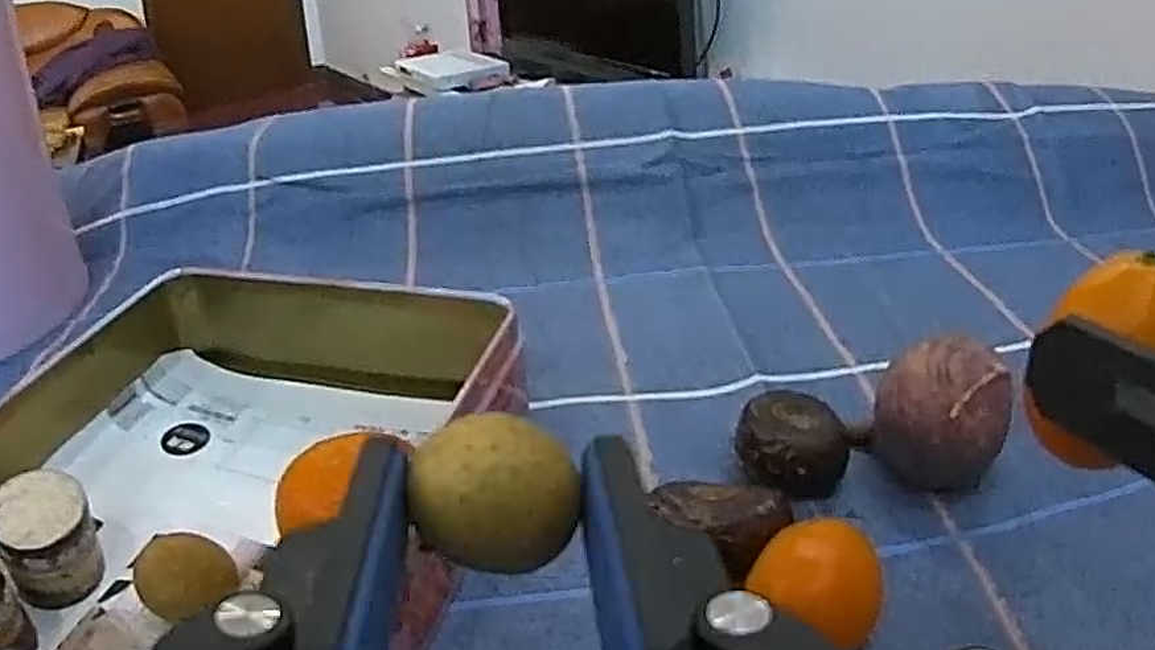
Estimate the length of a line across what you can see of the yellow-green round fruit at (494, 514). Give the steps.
Real span ≈ 2.3 cm
Opposite edges: (494, 414), (494, 571)
Span in pixels = 571 - 414 = 157 px
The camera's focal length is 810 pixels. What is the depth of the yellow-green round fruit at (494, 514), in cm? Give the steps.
Distance from the camera = focal length × real span / span in pixels = 810 × 2.3 / 157 = 11.9 cm
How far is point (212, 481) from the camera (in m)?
0.26
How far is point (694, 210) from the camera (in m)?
0.40
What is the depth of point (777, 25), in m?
1.55
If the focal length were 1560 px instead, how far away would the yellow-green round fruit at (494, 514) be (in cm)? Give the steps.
Distance from the camera = focal length × real span / span in pixels = 1560 × 2.3 / 157 = 22.9 cm
